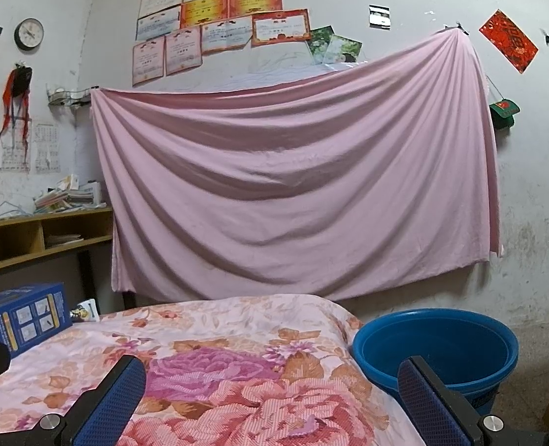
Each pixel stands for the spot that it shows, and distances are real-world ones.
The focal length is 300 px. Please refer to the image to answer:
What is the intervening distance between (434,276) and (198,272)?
41.87 inches

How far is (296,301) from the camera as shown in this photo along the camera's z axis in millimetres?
495

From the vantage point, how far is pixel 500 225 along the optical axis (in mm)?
1066

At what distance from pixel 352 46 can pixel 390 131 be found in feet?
1.517

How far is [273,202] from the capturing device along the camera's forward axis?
127.7cm

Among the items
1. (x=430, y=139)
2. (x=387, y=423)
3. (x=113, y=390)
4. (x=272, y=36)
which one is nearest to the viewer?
(x=113, y=390)

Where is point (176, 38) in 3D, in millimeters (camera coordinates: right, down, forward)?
(-500, -1005, 1335)

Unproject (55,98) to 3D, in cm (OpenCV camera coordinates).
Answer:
(-113.8, -71.8, 120.3)

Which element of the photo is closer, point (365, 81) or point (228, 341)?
point (228, 341)

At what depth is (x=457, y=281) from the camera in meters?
1.219

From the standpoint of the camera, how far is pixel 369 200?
3.994 feet

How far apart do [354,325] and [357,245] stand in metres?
0.711

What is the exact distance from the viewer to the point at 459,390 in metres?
0.254

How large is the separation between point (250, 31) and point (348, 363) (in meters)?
1.499

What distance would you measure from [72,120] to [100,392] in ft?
6.126

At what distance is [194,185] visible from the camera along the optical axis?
1.306 metres

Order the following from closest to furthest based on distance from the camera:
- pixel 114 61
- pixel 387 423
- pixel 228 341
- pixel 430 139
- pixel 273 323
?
pixel 387 423, pixel 228 341, pixel 273 323, pixel 430 139, pixel 114 61

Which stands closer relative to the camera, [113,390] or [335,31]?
[113,390]

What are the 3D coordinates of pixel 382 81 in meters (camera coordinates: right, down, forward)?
(0.466, -0.634, 1.172)

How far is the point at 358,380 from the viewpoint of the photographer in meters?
0.262

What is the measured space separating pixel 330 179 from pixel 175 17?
1.236 m

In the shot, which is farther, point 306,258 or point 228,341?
point 306,258

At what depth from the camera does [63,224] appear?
112.0 centimetres
